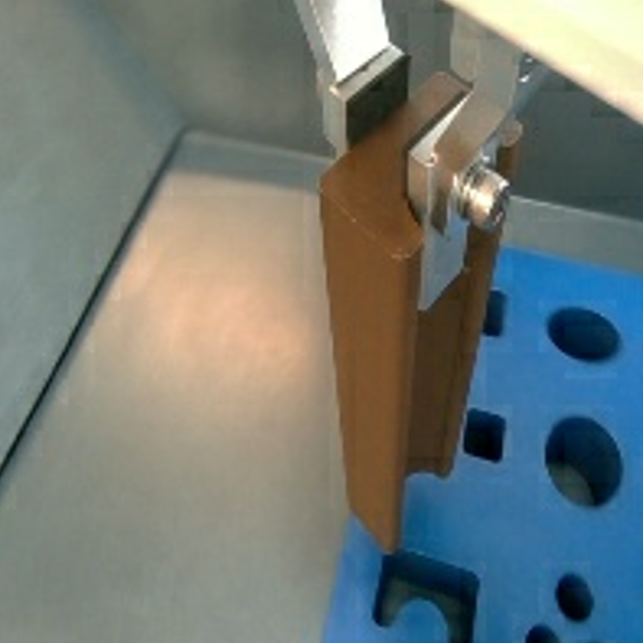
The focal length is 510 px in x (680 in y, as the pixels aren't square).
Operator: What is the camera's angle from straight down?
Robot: 37 degrees
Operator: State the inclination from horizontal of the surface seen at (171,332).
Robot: 0 degrees
